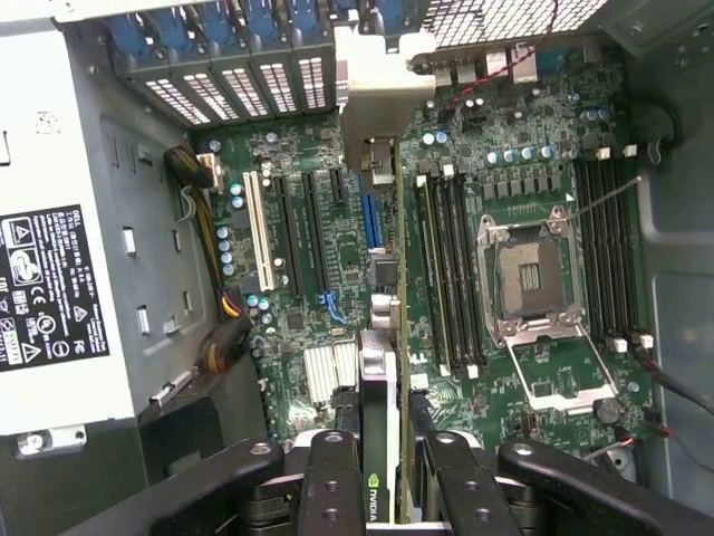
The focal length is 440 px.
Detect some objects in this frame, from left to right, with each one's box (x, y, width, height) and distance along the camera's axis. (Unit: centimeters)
- black cable bundle: [163, 145, 50, 44]; 25.4 cm
- green motherboard: [196, 50, 456, 401]; 32.4 cm
- black cable bundle: [199, 314, 54, 60]; 26.4 cm
- black PCIe slot: [274, 176, 29, 121]; 32.7 cm
- black PCIe slot: [301, 173, 28, 122]; 32.0 cm
- black RAM slot: [329, 169, 17, 38]; 32.1 cm
- black PCIe slot: [414, 186, 32, 177]; 33.1 cm
- black RAM slot: [425, 182, 32, 182]; 32.9 cm
- black PCIe slot: [433, 184, 36, 184]; 33.2 cm
- black PCIe slot: [442, 179, 35, 186]; 32.9 cm
- black PCIe slot: [452, 180, 36, 188]; 32.7 cm
- black cable bundle: [635, 348, 79, 67]; 30.9 cm

